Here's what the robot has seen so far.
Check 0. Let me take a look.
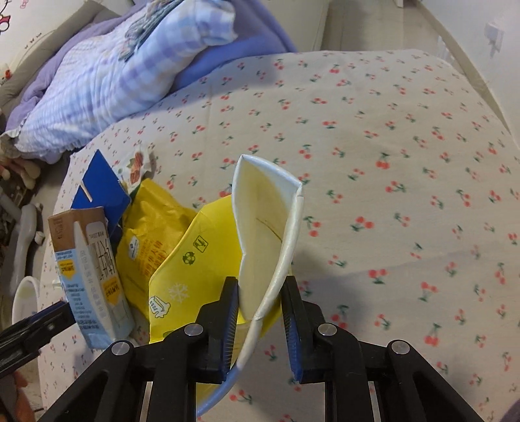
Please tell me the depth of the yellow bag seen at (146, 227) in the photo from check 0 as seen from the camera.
about 19.1 cm
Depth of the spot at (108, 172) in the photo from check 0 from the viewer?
about 18.2 cm
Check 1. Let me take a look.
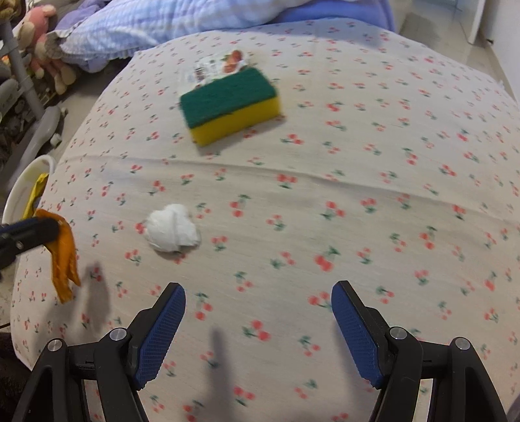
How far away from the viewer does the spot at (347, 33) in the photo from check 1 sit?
about 27.1 cm
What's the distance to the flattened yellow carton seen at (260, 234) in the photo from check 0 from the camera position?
about 9.8 cm
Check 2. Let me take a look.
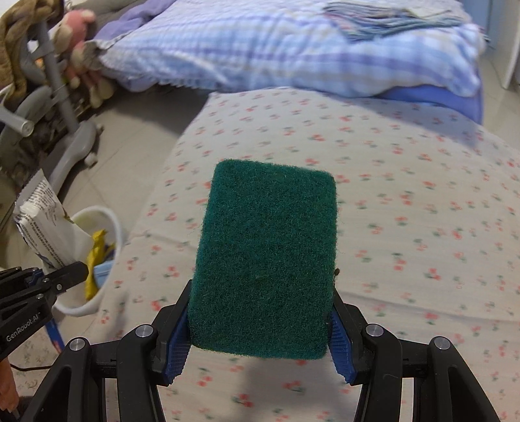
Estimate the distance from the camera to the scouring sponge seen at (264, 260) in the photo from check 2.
about 8.1 cm
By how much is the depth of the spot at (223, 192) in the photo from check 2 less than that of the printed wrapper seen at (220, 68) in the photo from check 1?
16.8 cm
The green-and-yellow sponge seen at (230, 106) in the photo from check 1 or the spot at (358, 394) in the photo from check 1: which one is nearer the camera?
the spot at (358, 394) in the photo from check 1
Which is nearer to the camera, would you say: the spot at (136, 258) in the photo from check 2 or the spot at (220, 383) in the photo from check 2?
the spot at (220, 383) in the photo from check 2
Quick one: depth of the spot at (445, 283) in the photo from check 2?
about 18.3 cm
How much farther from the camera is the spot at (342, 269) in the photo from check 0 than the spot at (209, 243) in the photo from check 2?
9.3 cm
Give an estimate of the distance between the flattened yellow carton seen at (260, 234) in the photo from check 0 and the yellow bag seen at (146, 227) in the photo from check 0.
about 13.5 cm
